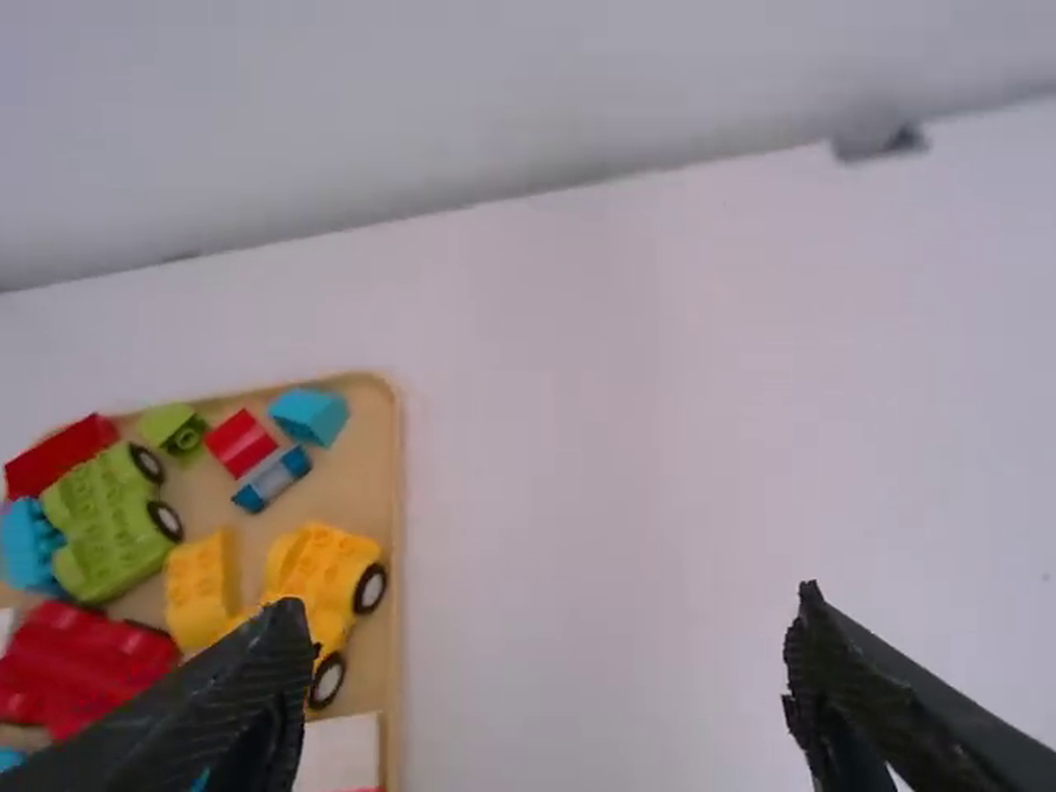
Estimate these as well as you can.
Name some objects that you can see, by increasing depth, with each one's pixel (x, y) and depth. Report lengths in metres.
white toy block: [339, 754]; 0.303 m
red toy block: [65, 667]; 0.331 m
yellow toy car: [339, 576]; 0.333 m
yellow toy block: [203, 599]; 0.345 m
blue toy block: [28, 542]; 0.371 m
green toy car: [113, 520]; 0.374 m
red toy block: [240, 443]; 0.389 m
blue toy block: [306, 414]; 0.390 m
blue toy block: [282, 467]; 0.391 m
wooden tray: [355, 485]; 0.392 m
green toy block: [177, 429]; 0.403 m
red toy block: [30, 472]; 0.407 m

